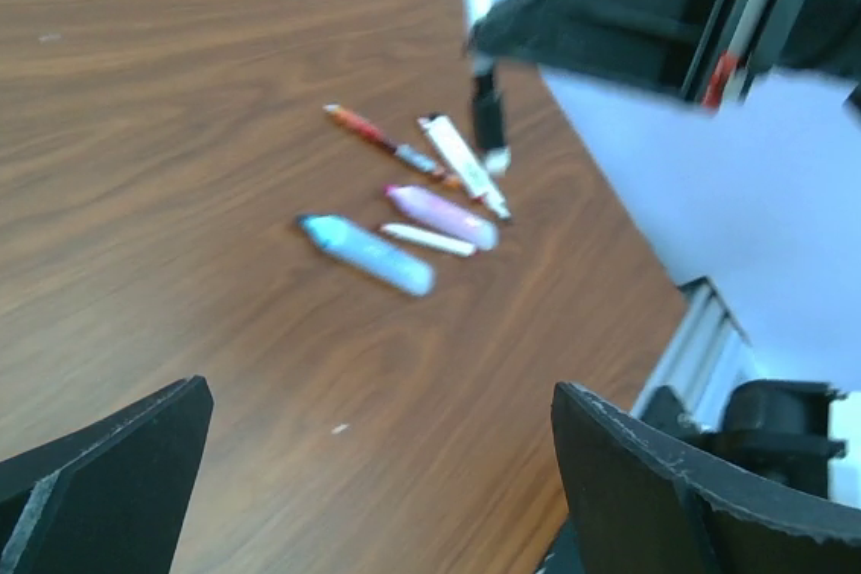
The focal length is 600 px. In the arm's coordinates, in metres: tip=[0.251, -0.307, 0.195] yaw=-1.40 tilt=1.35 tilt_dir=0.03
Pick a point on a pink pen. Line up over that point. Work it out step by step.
Pink pen: at (420, 203)
Spot straight below the gripper: (178, 492)
Offset right in the picture ≈ 0.132 m
Offset up in the picture ≈ 0.214 m
Picture right, in the arm's axes = (cos(yaw), sin(yaw)) = (cos(-1.40), sin(-1.40)) = (0.170, -0.985)
Picture up, in the arm's axes = (-sin(yaw), cos(yaw)) = (0.985, 0.170)
Move = offset right × picture right + offset up × picture up = 0.132 × (0.170, -0.985) + 0.214 × (0.985, 0.170) = (0.233, -0.094) m
Goal = tip + move = (0.251, -0.307) + (0.233, -0.094) = (0.484, -0.401) m
Distance to move = √(0.233² + (-0.094)²) = 0.251 m
Lined up to begin with (within 0.02 m)? 0.251 ≥ 0.02, so no
